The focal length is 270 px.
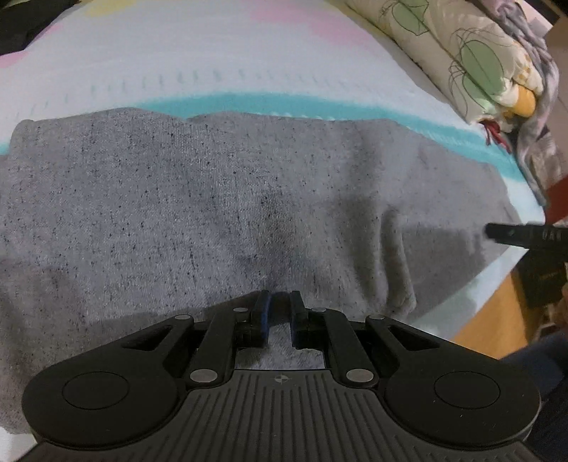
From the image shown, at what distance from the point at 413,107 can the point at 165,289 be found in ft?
1.316

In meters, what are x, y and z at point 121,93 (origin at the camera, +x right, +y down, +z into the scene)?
(-0.150, -0.133, 0.184)

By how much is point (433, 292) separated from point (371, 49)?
0.472 metres

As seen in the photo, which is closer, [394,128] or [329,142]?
[329,142]

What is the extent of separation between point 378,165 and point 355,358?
187 millimetres

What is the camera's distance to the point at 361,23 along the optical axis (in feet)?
1.616

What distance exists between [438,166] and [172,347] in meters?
0.316

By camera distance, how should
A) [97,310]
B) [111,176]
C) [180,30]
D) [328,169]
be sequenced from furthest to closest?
[180,30] → [328,169] → [111,176] → [97,310]

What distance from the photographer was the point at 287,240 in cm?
15.8

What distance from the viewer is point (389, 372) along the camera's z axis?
0.066m

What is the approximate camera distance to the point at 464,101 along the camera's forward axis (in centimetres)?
39.9

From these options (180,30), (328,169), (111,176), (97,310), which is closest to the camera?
(97,310)

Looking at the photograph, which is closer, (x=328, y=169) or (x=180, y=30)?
(x=328, y=169)

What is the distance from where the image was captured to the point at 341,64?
12.49 inches

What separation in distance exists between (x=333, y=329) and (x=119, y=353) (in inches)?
2.70

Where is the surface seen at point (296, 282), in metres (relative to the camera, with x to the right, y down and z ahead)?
(0.007, 0.026, 0.149)

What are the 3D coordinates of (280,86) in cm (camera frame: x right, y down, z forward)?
(-0.4, -15.7, 24.5)

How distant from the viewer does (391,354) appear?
67 mm

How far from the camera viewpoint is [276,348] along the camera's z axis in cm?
13.0

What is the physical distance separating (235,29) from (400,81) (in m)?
0.288

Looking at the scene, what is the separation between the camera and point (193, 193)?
14.4 centimetres

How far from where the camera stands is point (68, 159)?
0.387ft

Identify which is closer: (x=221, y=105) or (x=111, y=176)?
(x=111, y=176)
